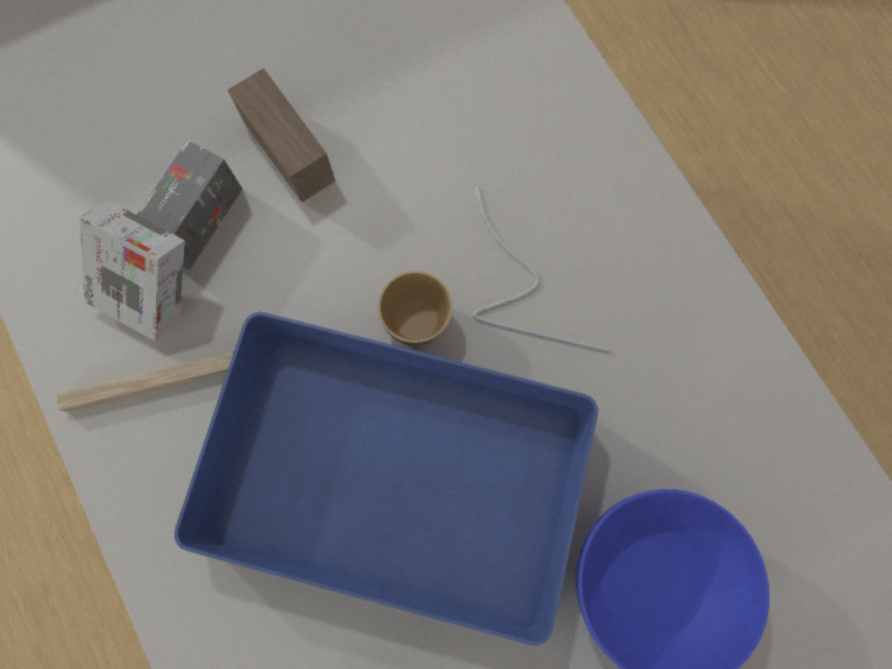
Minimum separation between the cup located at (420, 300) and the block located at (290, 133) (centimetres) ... 13.7
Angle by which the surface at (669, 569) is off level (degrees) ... 0
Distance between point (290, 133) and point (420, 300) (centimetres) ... 20.4
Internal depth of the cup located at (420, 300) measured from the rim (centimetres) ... 4.9
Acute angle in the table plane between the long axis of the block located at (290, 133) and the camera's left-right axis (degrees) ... 54
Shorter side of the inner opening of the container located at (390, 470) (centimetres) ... 20.5
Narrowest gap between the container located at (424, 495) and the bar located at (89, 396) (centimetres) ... 1.2
